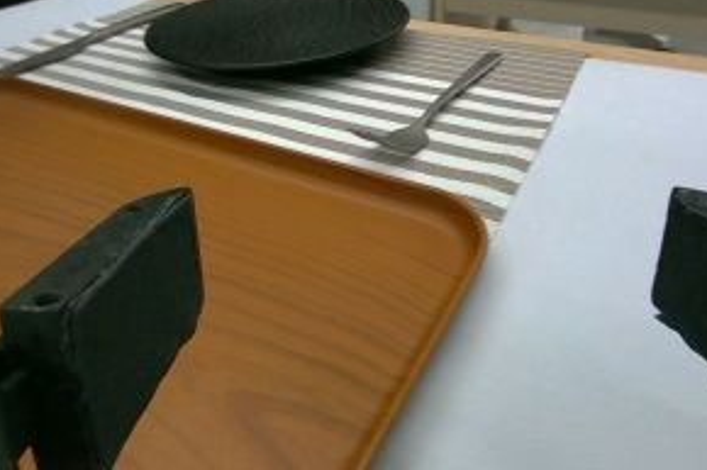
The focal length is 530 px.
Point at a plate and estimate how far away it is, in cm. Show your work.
Position in the image: (274, 28)
Edges: (145, 43), (409, 13)
Apparent size = sqrt((409 - 145)^2 + (43 - 13)^2) = 266 px
True size ≈ 20.3 cm
Depth = focal length * true size / apparent size = 530 * 20.3 / 266 = 40.4 cm
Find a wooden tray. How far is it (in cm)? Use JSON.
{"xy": [6, 159], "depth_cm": 29.0}
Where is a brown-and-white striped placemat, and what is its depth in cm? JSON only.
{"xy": [296, 110], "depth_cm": 33.3}
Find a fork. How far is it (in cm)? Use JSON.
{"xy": [408, 140], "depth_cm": 29.6}
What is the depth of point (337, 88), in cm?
36.0
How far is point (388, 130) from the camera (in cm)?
30.9
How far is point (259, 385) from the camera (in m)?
0.166
